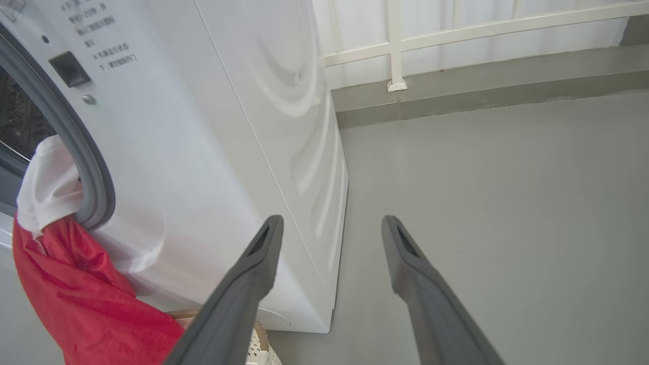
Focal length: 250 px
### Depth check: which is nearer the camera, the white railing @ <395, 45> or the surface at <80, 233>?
surface at <80, 233>

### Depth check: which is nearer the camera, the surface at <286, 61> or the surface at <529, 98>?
surface at <286, 61>

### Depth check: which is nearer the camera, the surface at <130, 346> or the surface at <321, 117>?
surface at <130, 346>

